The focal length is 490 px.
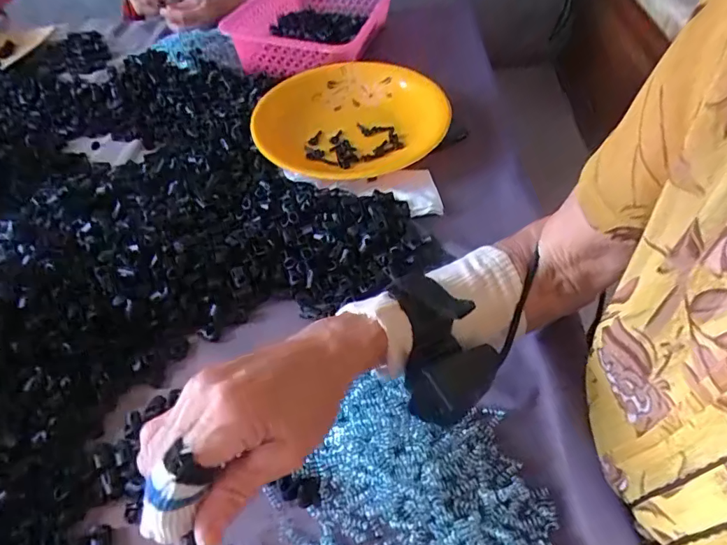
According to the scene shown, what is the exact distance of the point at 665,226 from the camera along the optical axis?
0.259 m

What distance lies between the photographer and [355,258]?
0.469m

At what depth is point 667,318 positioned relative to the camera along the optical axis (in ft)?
0.806

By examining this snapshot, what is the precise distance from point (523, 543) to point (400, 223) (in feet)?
1.010

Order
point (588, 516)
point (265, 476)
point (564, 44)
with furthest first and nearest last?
point (564, 44), point (588, 516), point (265, 476)

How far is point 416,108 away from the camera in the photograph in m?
0.642

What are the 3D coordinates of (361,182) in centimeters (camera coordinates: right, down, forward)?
(-0.2, -10.1, 54.6)

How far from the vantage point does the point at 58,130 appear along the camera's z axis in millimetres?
680

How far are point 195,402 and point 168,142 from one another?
0.525m

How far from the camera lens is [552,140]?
1.759 m

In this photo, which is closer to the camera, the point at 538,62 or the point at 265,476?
the point at 265,476

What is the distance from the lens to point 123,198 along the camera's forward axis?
517 mm

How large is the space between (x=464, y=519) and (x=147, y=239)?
1.164 ft

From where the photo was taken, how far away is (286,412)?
0.760ft

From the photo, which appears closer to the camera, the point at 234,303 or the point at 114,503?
the point at 114,503

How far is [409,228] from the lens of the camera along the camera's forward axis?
0.511 meters

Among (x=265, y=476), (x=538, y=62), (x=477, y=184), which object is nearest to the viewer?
(x=265, y=476)

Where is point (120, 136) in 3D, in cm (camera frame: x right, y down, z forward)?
(-33.2, -18.6, 66.7)

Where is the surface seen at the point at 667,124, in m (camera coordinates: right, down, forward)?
(0.151, -0.074, 0.242)

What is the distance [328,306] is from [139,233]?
0.194m

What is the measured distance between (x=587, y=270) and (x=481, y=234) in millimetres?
234

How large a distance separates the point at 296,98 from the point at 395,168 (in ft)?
0.683
